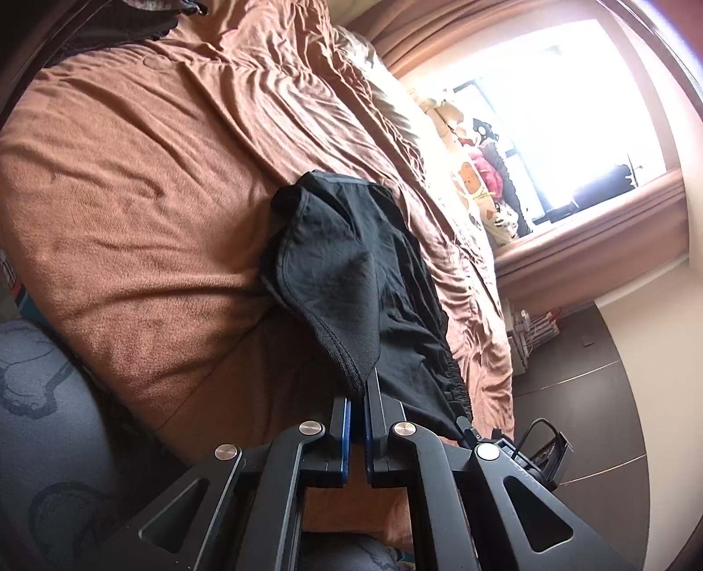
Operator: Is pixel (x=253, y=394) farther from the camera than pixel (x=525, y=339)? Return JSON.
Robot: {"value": false}
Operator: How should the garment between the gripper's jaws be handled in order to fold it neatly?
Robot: Grip an edge and smooth it flat first.
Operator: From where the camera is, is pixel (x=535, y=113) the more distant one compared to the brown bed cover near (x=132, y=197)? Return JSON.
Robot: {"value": true}
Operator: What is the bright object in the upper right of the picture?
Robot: It is a window with daylight coming through it.
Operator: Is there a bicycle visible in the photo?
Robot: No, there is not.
